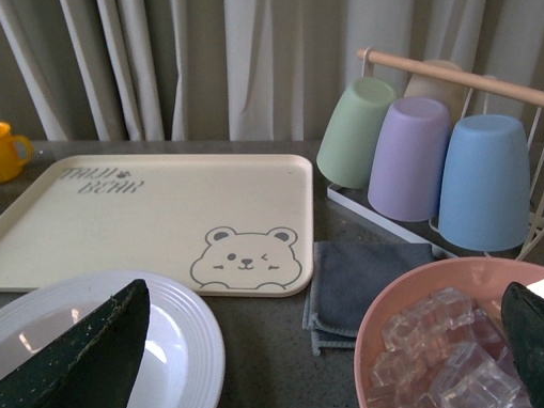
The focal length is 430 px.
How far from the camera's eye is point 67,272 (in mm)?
453

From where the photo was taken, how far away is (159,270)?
0.45 meters

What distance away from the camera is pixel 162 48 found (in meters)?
0.63

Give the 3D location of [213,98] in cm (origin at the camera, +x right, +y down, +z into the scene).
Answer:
(-9.2, -16.5, 67.0)

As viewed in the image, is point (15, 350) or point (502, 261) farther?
point (15, 350)

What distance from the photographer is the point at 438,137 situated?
1.192 ft

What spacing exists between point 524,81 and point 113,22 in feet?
1.91

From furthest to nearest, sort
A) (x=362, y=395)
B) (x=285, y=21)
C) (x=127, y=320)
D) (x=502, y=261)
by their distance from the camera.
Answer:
1. (x=285, y=21)
2. (x=502, y=261)
3. (x=362, y=395)
4. (x=127, y=320)

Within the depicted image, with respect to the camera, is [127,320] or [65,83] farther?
[65,83]

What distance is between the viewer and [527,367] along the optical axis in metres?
0.09

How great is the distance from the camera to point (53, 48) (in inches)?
25.65

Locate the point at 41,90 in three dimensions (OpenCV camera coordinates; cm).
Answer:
(-35.6, -17.6, 66.7)

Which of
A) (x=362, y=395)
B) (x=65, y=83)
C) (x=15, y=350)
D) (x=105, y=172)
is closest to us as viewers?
(x=362, y=395)

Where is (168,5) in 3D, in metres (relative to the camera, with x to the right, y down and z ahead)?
(-0.144, -0.275, 0.591)

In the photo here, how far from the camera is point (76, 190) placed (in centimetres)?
59.1

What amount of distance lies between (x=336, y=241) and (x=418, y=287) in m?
0.16

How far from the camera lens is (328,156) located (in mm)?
461

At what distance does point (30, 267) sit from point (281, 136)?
38.7 centimetres

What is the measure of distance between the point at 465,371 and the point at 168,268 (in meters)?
0.30

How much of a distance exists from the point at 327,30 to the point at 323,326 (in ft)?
1.37

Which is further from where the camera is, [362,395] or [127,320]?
[362,395]

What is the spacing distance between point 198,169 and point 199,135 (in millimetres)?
103

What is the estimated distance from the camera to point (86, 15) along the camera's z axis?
1.959ft
